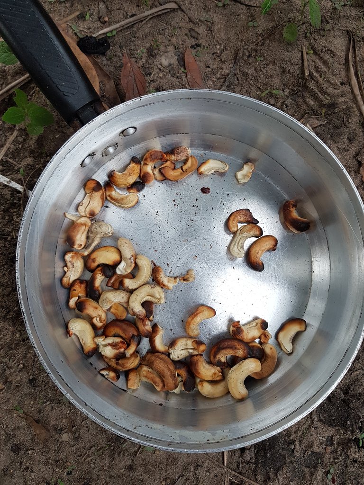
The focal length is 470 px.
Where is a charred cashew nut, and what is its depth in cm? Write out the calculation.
Position in the image: (228, 350)
Edges: (209, 356), (248, 345)
Size in pixels = √((248 − 209)² + (356 − 345)²) = 41 px
Actual size ≈ 2.9 cm
Distance from the camera = focal length × actual size ÷ size in pixels = 470 × 2.9 ÷ 41 = 33.2 cm
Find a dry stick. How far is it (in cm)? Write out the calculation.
Position in the image: (305, 62)
Edges: (303, 44), (307, 77)
Size in pixels = √((307 − 303)² + (77 − 44)²) = 33 px
Actual size ≈ 2.6 cm
Distance from the camera = focal length × actual size ÷ size in pixels = 470 × 2.6 ÷ 33 = 37.0 cm
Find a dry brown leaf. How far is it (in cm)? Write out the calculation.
Position in the image: (81, 59)
Edges: (58, 23), (99, 93)
Size in pixels = √((99 − 58)² + (93 − 23)²) = 81 px
Actual size ≈ 6.2 cm
Distance from the camera = focal length × actual size ÷ size in pixels = 470 × 6.2 ÷ 81 = 36.0 cm
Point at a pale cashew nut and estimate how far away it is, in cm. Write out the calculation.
Position in the image: (241, 377)
Edges: (232, 396), (251, 358)
Size in pixels = √((251 − 232)² + (396 − 358)²) = 42 px
Actual size ≈ 3.0 cm
Distance from the camera = focal length × actual size ÷ size in pixels = 470 × 3.0 ÷ 42 = 33.6 cm
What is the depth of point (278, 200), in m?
0.38
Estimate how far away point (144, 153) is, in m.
0.36
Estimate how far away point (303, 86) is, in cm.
37.7
